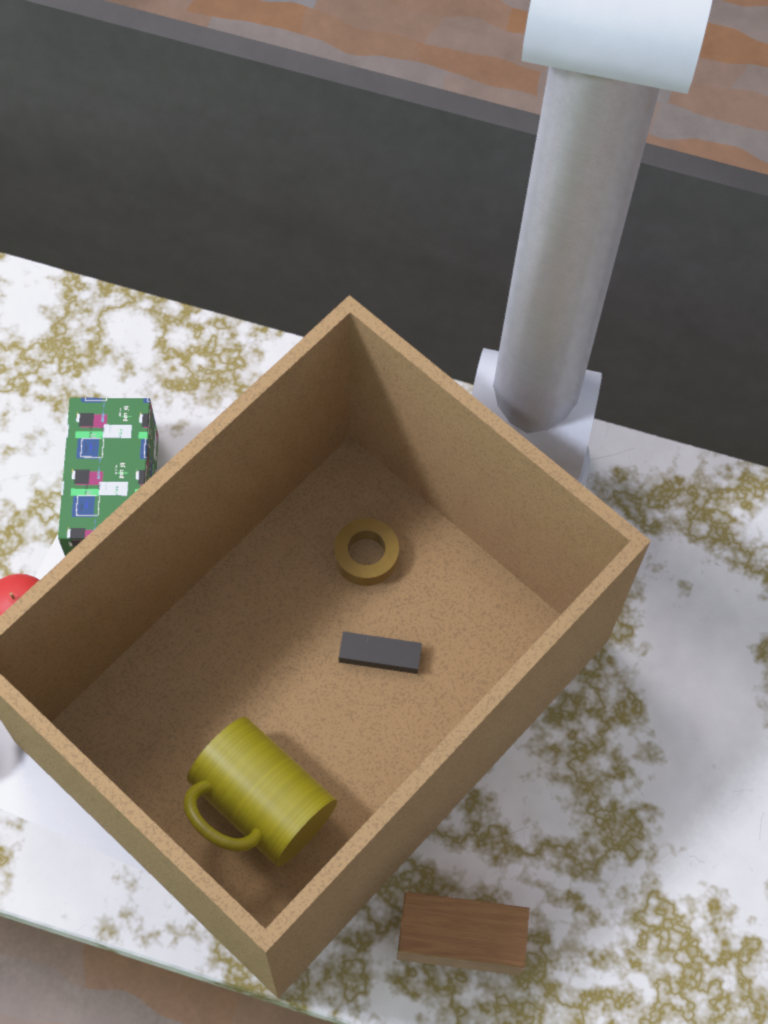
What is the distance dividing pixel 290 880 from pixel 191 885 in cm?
20.4

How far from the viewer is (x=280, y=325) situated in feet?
5.825

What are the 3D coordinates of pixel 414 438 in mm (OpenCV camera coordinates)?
(25, -60, 1394)

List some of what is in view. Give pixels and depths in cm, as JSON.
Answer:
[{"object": "box", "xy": [104, 461], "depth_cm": 141.2}]

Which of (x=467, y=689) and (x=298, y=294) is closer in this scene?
(x=467, y=689)

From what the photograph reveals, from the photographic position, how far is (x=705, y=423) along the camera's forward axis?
169.1 centimetres

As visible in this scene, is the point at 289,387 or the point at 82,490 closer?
the point at 289,387

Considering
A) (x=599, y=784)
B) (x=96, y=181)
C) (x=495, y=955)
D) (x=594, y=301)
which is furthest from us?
(x=96, y=181)

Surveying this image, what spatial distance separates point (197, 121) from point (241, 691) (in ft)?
1.638

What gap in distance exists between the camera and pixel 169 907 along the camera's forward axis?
1.338 meters

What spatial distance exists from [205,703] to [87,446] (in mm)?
236

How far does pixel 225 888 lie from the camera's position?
1.342 meters

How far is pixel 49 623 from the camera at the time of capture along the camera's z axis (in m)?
1.250

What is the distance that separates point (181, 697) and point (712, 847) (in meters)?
0.449

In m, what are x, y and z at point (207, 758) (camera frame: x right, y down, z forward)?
(-0.137, 0.191, 1.316)

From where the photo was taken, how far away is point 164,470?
4.093 ft

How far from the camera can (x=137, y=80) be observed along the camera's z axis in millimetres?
1459

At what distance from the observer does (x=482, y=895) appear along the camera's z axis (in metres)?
1.347
